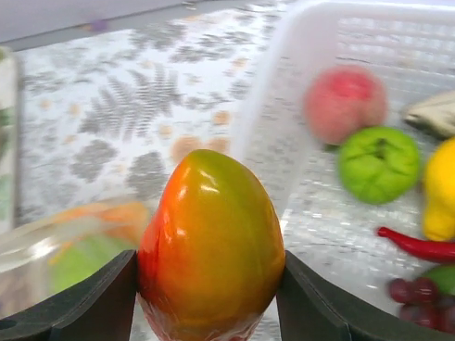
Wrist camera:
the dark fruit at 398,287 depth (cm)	29.2
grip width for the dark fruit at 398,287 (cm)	1.8
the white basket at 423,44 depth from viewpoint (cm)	29.2
